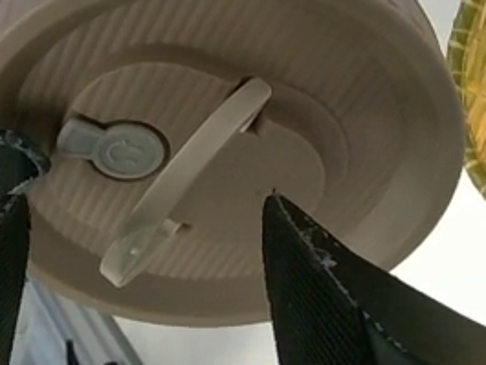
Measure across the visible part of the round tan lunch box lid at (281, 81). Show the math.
Real span ≈ 9.2 cm
Opposite edges: (36, 183), (426, 22)
Span in pixels = √((426 - 36)² + (183 - 22)²) = 422 px
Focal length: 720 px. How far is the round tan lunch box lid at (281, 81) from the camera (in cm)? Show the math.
Depth = focal length · real span / span in pixels = 720 · 9.2 / 422 = 15.7 cm
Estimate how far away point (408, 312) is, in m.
0.086
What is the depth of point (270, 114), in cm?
15.5
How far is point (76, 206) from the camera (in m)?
0.172
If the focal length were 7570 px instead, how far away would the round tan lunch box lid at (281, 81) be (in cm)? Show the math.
Depth = focal length · real span / span in pixels = 7570 · 9.2 / 422 = 165.0 cm
